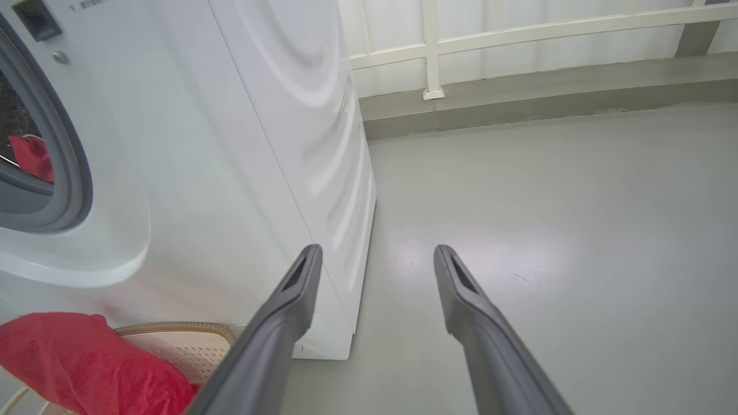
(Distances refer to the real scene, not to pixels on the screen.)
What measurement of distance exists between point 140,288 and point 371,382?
12.44 inches

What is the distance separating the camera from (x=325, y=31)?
0.392 meters

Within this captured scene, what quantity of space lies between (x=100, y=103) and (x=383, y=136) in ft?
2.662

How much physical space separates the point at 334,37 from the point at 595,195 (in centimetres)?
59.6

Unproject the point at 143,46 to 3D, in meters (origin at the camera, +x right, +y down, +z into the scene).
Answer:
(-0.119, -0.086, 0.147)

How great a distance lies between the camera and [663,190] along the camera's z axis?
54.3cm

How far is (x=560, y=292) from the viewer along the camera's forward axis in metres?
0.434

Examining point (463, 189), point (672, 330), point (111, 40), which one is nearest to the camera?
point (111, 40)

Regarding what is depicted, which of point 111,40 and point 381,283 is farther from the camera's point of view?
point 381,283

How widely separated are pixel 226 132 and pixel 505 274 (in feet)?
1.551

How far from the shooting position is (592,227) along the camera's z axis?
1.689ft

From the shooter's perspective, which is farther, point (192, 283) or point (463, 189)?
point (463, 189)

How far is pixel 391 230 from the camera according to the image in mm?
620

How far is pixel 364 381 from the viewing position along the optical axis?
1.294ft

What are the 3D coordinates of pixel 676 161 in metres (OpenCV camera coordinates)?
(0.691, -0.102, 0.597)

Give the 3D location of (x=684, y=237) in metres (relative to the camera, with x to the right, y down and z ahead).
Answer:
(0.542, 0.052, 0.455)

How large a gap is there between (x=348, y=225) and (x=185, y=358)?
0.302 metres

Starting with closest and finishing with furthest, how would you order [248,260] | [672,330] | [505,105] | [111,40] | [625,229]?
[111,40] < [248,260] < [672,330] < [625,229] < [505,105]

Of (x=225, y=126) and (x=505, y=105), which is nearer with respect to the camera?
(x=225, y=126)

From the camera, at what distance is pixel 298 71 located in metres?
0.293

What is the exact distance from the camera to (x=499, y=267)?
49.2cm

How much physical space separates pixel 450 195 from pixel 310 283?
630 mm

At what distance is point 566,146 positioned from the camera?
734 millimetres
